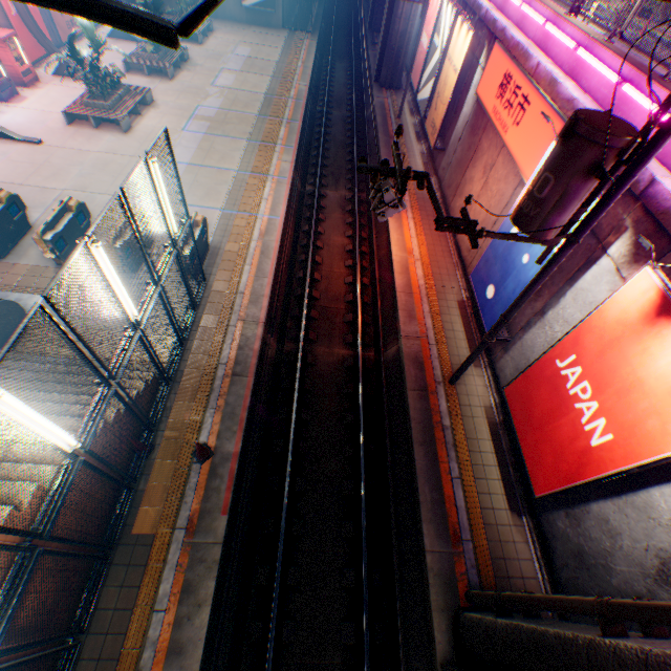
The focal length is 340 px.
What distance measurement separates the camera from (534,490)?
7297 mm

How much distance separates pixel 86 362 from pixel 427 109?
69.5ft

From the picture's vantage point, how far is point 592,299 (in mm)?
7055

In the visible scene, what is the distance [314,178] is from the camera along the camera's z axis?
59.8 ft

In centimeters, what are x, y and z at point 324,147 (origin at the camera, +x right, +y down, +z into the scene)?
(-66, -1132, 2017)

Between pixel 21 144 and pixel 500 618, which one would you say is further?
pixel 21 144

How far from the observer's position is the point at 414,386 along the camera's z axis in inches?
396

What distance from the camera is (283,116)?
762 inches

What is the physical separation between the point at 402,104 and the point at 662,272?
19.7 meters

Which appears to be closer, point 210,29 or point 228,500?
point 228,500

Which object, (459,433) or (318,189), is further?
(318,189)

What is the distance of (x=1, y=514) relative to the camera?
13.5 feet

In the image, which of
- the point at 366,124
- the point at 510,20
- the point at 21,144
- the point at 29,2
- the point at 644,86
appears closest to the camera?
the point at 29,2

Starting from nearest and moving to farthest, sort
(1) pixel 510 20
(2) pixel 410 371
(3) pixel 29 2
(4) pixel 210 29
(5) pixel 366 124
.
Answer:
(3) pixel 29 2, (2) pixel 410 371, (1) pixel 510 20, (5) pixel 366 124, (4) pixel 210 29

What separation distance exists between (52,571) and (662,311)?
10.0 meters

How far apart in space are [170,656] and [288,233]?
1342 centimetres

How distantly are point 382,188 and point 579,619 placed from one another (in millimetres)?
9045

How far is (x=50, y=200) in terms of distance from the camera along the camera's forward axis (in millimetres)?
12695

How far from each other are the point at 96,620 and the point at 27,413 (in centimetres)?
484

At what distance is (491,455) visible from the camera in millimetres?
9094

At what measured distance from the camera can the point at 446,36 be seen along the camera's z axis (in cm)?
1580

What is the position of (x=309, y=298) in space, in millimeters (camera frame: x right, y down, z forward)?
(-1009, -1462, 13180)

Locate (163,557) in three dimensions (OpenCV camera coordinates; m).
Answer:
(-3.55, 4.57, 6.91)
